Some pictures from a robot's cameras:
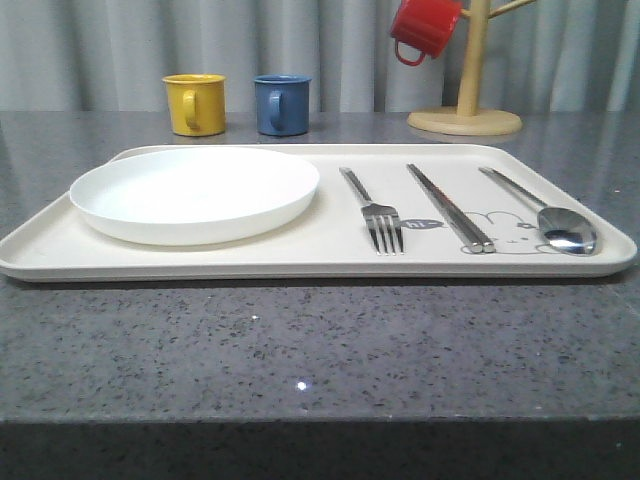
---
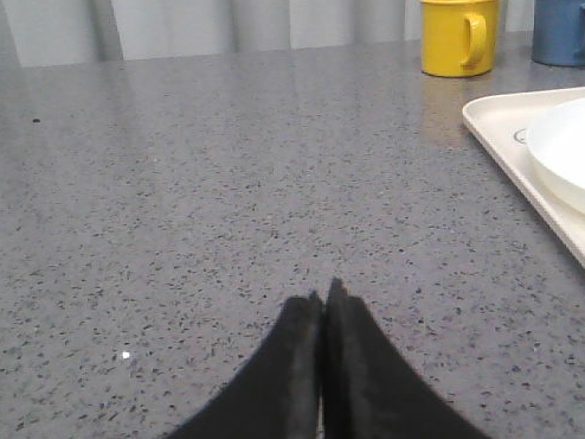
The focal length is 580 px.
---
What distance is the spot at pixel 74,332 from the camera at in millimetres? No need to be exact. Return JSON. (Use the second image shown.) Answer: {"value_mm": 244}
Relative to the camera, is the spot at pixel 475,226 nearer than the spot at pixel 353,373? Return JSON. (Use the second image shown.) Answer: {"value": false}
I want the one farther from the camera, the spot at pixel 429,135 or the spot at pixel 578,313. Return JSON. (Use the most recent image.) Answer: {"value": "spot at pixel 429,135"}
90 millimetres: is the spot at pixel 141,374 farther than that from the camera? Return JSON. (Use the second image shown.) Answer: {"value": true}
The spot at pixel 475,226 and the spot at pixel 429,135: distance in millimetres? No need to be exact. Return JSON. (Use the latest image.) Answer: {"value_mm": 135}
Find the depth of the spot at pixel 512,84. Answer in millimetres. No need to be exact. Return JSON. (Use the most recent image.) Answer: {"value_mm": 501}
